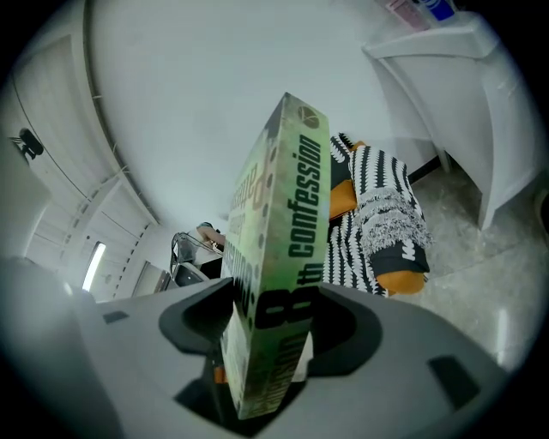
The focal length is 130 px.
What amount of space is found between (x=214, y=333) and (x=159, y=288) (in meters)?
4.280

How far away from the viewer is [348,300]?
6.3 cm

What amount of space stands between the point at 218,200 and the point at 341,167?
114.9 centimetres

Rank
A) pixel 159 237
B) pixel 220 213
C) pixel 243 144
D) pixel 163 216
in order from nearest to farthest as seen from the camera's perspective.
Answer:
1. pixel 243 144
2. pixel 220 213
3. pixel 163 216
4. pixel 159 237

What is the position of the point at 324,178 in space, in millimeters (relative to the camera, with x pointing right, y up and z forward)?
(40, 29, 87)

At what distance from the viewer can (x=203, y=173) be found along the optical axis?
3.457 feet

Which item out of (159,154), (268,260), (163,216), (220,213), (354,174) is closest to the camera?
(268,260)

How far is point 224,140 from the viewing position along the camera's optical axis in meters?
0.761

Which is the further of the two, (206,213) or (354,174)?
(206,213)

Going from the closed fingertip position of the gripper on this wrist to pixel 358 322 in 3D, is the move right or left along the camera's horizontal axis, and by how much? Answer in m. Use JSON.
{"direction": "right", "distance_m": 0.052}

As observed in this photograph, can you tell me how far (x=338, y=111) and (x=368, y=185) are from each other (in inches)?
15.47

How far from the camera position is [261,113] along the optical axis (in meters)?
0.577

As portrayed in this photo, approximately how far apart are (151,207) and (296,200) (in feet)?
9.993

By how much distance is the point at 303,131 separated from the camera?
8.5 cm

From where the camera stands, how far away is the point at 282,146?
0.080 m

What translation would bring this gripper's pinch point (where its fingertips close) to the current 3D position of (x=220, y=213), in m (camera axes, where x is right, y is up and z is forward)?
(-0.564, 0.120, 1.373)

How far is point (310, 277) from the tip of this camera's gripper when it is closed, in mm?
47

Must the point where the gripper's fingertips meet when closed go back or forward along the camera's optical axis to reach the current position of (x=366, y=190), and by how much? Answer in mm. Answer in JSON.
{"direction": "forward", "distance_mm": 258}

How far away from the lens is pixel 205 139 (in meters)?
0.780

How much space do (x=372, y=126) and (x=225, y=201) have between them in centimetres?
128.7

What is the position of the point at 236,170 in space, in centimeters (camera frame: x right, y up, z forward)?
(-25.1, 37.1, 94.1)

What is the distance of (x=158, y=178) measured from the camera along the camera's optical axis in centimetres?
126.9

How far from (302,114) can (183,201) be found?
1.836 meters

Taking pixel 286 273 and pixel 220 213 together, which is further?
pixel 220 213

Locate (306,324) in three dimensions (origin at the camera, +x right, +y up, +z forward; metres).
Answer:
(0.027, -0.078, 0.077)

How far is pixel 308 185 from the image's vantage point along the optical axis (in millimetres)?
82

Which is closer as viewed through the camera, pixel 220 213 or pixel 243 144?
pixel 243 144
